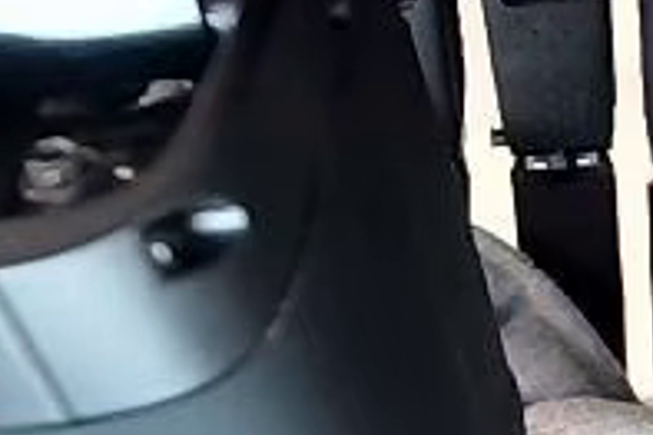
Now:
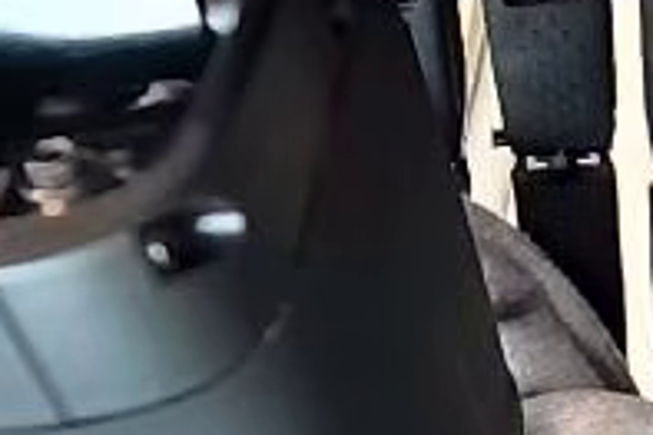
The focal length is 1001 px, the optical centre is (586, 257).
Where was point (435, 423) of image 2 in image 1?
on the gripper
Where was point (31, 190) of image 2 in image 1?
on the gripper
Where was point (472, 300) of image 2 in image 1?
on the gripper
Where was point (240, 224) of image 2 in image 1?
on the gripper
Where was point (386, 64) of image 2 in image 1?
on the gripper
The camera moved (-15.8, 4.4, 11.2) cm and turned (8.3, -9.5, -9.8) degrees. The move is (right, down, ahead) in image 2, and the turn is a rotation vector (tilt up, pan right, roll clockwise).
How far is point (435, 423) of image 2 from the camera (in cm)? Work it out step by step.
Match in image 1: it moves with the camera, so can't triangulate
Depth by eye ≈ 6.7 cm
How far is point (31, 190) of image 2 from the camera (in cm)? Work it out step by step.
Match in image 1: it moves with the camera, so can't triangulate
Depth by eye ≈ 4.7 cm
